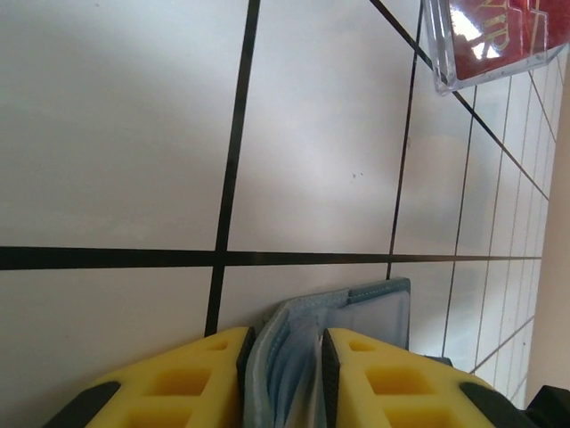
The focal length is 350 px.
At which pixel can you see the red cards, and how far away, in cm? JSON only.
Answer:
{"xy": [493, 30], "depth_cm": 16.8}

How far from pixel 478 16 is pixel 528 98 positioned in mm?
282

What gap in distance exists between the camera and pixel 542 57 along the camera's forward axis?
16.9 cm

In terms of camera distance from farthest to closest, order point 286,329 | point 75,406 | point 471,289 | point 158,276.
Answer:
point 471,289 → point 286,329 → point 158,276 → point 75,406

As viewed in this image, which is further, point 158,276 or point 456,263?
point 456,263

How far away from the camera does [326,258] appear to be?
0.126 m

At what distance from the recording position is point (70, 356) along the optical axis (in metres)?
0.067

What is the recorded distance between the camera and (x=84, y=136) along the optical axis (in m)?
0.065

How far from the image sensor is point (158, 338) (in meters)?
0.080

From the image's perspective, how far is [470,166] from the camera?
0.247 meters

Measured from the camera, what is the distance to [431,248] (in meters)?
0.204

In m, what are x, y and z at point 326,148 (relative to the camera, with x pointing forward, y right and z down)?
(0.121, 0.015, -0.023)

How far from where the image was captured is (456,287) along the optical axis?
248 mm

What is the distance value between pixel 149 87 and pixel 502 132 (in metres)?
0.329

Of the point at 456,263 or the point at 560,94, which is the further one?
the point at 560,94

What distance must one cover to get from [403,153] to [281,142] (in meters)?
0.084

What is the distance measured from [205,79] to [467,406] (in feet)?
0.276

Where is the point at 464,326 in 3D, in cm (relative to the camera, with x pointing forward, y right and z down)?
(27.3, 14.1, 8.6)
